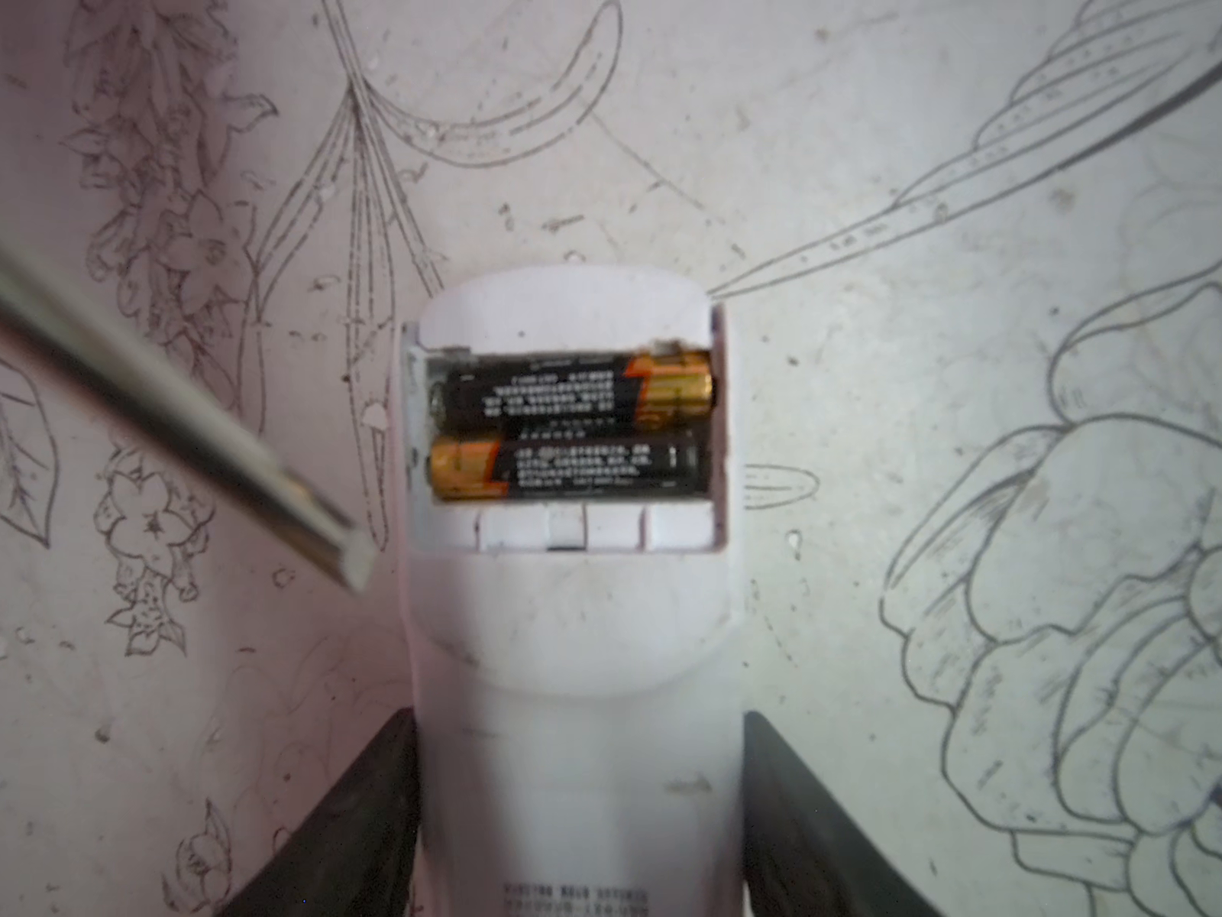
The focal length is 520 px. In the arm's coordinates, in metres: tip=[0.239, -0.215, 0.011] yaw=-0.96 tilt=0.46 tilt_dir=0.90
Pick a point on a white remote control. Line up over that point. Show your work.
White remote control: pixel (572, 634)
Going straight down, the gripper lands at: (572, 746)
Gap right in the image ≈ 0.003 m
Gap up in the image ≈ 0.026 m
Image right, in the arm's axes = (cos(yaw), sin(yaw)) = (cos(-0.96), sin(-0.96)) = (0.574, -0.819)
Image up, in the arm's axes = (-sin(yaw), cos(yaw)) = (0.819, 0.574)
Move = gap right × image right + gap up × image up = 0.003 × (0.574, -0.819) + 0.026 × (0.819, 0.574) = (0.023, 0.012) m
Goal = tip + move = (0.239, -0.215) + (0.023, 0.012) = (0.262, -0.203) m
Distance to move = √(0.023² + 0.012²) = 0.026 m
Lined up before moving (within 0.02 m)? 0.026 ≥ 0.02, so no
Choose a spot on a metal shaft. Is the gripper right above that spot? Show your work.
Metal shaft: pixel (110, 382)
Going straight down, the gripper lands at: (572, 746)
Gap right in the image ≈ -0.097 m
Gap up in the image ≈ 0.064 m
Image right, in the arm's axes = (cos(yaw), sin(yaw)) = (cos(-0.96), sin(-0.96)) = (0.574, -0.819)
Image up, in the arm's axes = (-sin(yaw), cos(yaw)) = (0.819, 0.574)
Move = gap right × image right + gap up × image up = -0.097 × (0.574, -0.819) + 0.064 × (0.819, 0.574) = (-0.003, 0.116) m
Goal = tip + move = (0.239, -0.215) + (-0.003, 0.116) = (0.236, -0.099) m
Distance to move = √((-0.003)² + 0.116²) = 0.116 m
Lined up (within 0.02 m)? 0.116 ≥ 0.02, so no
